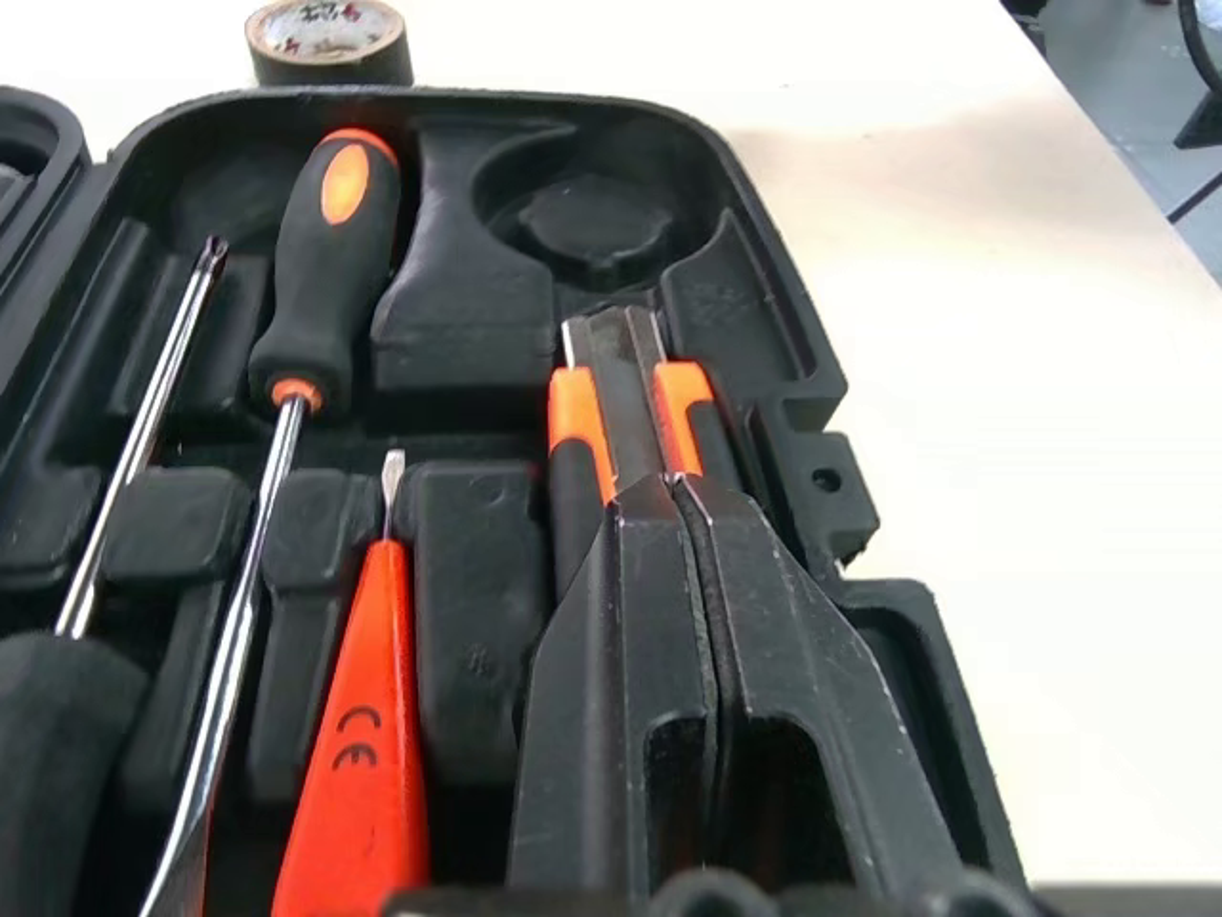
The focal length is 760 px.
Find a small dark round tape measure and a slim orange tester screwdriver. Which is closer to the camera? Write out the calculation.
Small dark round tape measure: pixel (331, 37), depth: about 23.6 cm
Slim orange tester screwdriver: pixel (359, 763), depth: about 9.1 cm
Depths: 9.1 < 23.6
Closer: slim orange tester screwdriver
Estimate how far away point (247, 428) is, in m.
0.14
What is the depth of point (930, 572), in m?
0.14
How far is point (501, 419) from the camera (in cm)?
14.3
